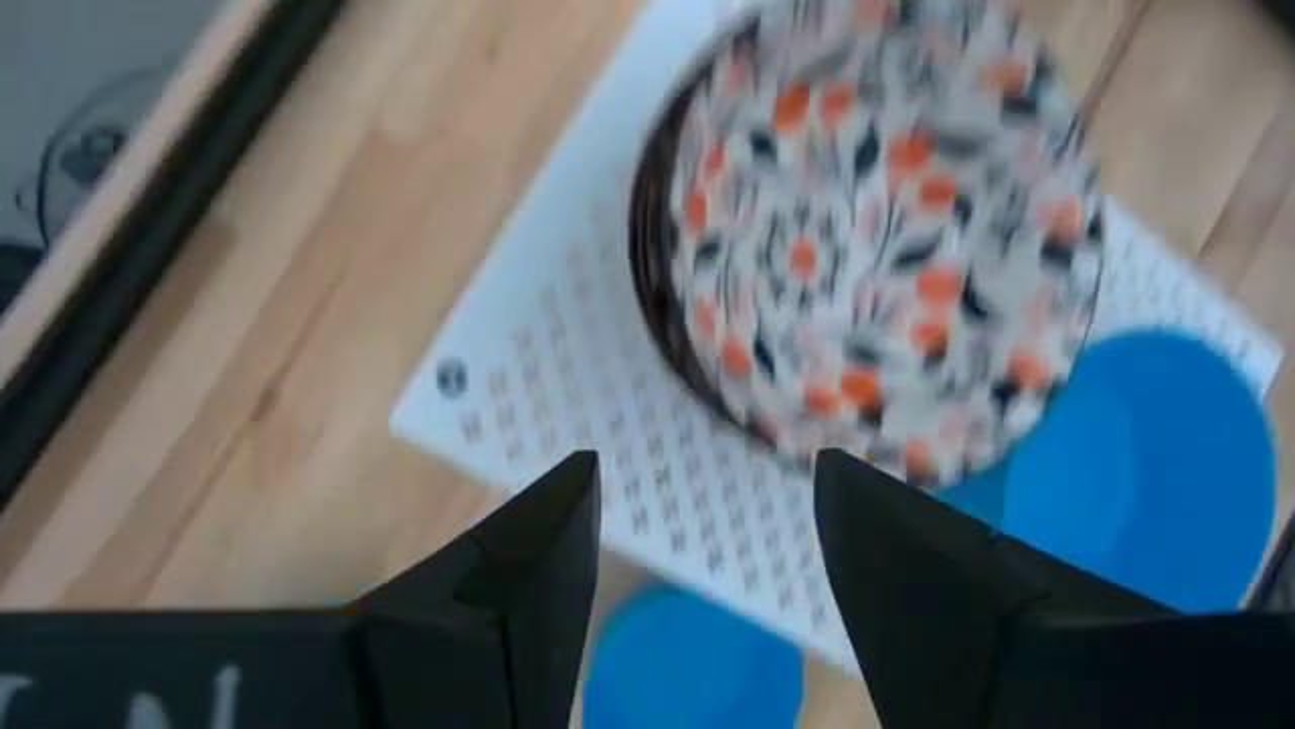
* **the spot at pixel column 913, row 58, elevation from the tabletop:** 203 millimeters
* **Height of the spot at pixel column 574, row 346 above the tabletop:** 133 millimeters
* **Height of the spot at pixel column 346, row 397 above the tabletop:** 0 millimeters
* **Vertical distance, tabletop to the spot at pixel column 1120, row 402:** 142 millimeters
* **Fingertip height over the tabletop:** 247 millimeters
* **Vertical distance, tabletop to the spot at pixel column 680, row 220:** 200 millimeters
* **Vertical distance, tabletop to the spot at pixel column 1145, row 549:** 149 millimeters
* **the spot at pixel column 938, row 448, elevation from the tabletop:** 206 millimeters
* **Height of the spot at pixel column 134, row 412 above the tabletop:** 0 millimeters
